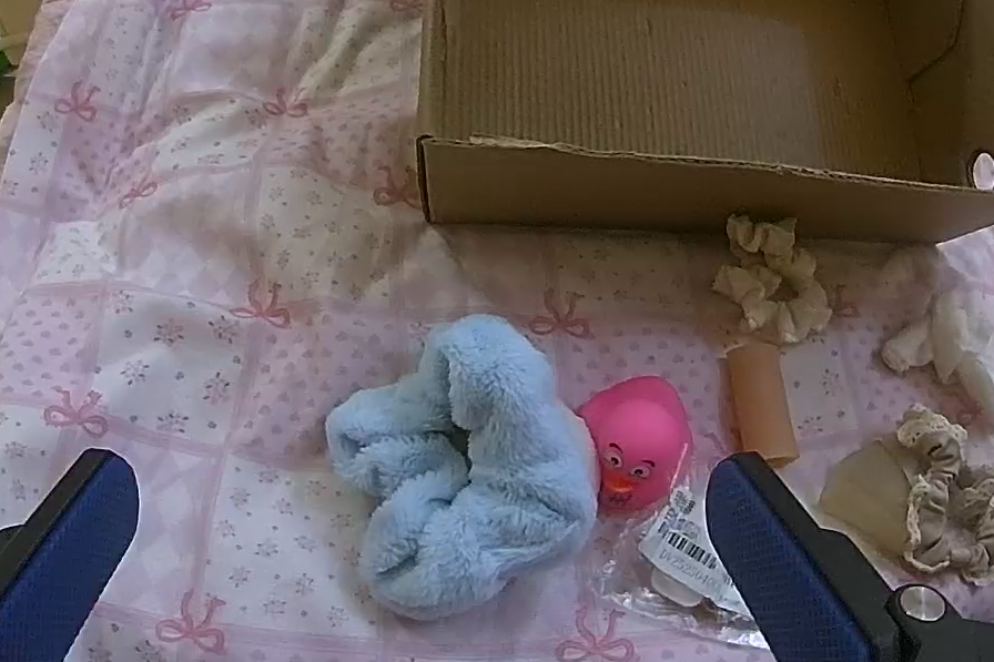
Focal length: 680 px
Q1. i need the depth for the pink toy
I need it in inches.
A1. 8.3 inches

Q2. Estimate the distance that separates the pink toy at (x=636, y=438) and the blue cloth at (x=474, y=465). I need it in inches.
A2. 2.2 inches

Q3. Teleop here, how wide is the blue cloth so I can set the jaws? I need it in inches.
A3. 2.7 inches

